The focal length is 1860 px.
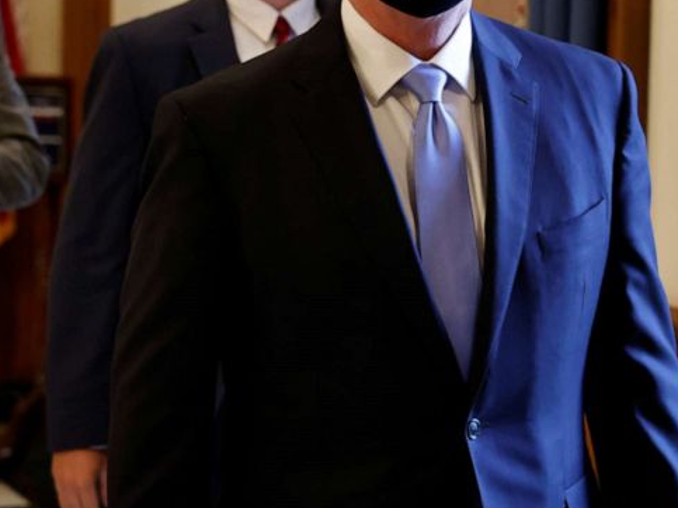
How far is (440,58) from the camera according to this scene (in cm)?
207

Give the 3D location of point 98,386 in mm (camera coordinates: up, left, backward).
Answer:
(-213, 386, -2998)

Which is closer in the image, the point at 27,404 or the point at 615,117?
the point at 615,117

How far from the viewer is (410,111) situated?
2.07 meters

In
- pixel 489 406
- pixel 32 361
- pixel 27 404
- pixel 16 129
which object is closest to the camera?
pixel 489 406

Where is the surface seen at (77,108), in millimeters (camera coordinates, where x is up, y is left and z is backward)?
(615, 1106, -7865)

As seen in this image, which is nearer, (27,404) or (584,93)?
(584,93)

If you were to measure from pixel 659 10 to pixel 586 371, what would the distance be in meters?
1.97

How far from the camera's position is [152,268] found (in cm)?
202

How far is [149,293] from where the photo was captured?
202 centimetres

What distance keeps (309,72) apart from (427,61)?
0.14 meters

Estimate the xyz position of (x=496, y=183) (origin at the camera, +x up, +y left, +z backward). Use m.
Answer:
(0.08, -0.17, -1.99)

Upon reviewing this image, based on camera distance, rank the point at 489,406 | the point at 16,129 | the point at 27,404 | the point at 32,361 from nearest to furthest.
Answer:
the point at 489,406, the point at 16,129, the point at 27,404, the point at 32,361

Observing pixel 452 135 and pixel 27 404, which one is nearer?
pixel 452 135

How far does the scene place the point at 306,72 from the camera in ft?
6.76

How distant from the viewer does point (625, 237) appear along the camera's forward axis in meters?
2.13

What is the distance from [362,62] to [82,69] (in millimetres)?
5939

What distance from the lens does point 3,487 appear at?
665 cm

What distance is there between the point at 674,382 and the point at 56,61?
635 cm

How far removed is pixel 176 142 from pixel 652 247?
57 centimetres

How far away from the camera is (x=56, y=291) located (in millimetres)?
3036

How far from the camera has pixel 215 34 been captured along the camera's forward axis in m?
3.10

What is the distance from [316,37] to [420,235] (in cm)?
27
